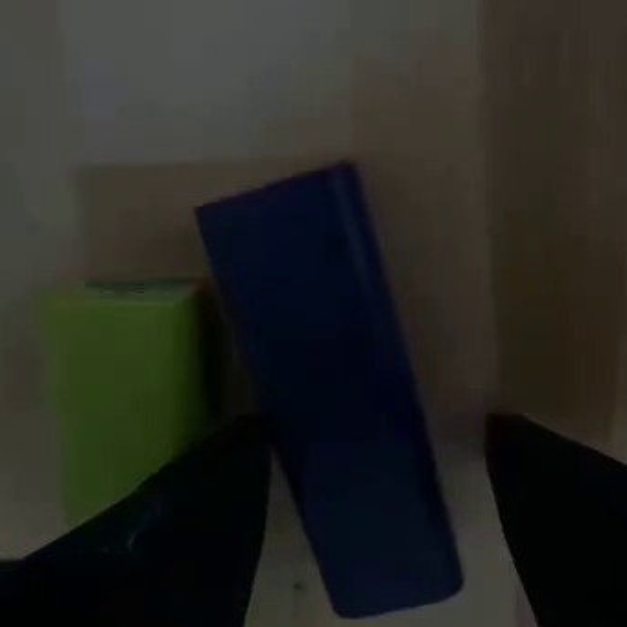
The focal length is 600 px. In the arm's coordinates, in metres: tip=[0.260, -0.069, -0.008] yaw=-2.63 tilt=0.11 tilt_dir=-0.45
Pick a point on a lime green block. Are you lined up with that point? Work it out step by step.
Lime green block: at (117, 399)
Spot straight below the gripper: (384, 437)
Error right in the image ~ -0.042 m
Error up in the image ~ 0.012 m
Image right, in the arm's axes = (cos(yaw), sin(yaw)) = (cos(-2.63), sin(-2.63)) = (-0.872, -0.490)
Image up, in the arm's axes = (-sin(yaw), cos(yaw)) = (0.490, -0.872)
Move = error right * image right + error up * image up = -0.042 * (-0.872, -0.490) + 0.012 * (0.490, -0.872) = (0.043, 0.010) m
New position = tip + move = (0.260, -0.069) + (0.043, 0.010) = (0.303, -0.059) m
Distance to move = sqrt(0.043**2 + 0.010**2) = 0.044 m
Lined up (within 0.02 m)? 0.044 >= 0.02, so no
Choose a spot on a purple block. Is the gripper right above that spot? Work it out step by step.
Purple block: at (325, 377)
Spot straight below the gripper: (384, 437)
Error right in the image ~ -0.010 m
Error up in the image ~ 0.015 m
Image right, in the arm's axes = (cos(yaw), sin(yaw)) = (cos(-2.63), sin(-2.63)) = (-0.872, -0.490)
Image up, in the arm's axes = (-sin(yaw), cos(yaw)) = (0.490, -0.872)
Move = error right * image right + error up * image up = -0.010 * (-0.872, -0.490) + 0.015 * (0.490, -0.872) = (0.016, -0.008) m
New position = tip + move = (0.260, -0.069) + (0.016, -0.008) = (0.276, -0.077) m
Distance to move = sqrt(0.016**2 + (-0.008)**2) = 0.018 m
Lined up (within 0.02 m)? 0.018 < 0.02, so yes
